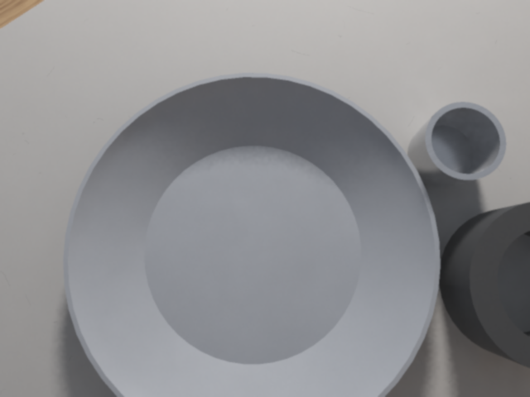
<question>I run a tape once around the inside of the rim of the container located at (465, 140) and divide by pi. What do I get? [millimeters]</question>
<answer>48 millimetres</answer>
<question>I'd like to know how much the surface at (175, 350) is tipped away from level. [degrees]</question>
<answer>26°</answer>
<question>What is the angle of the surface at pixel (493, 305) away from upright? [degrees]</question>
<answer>90°</answer>
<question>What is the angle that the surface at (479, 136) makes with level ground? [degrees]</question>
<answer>87°</answer>
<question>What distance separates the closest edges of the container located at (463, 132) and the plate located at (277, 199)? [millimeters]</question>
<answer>7 millimetres</answer>
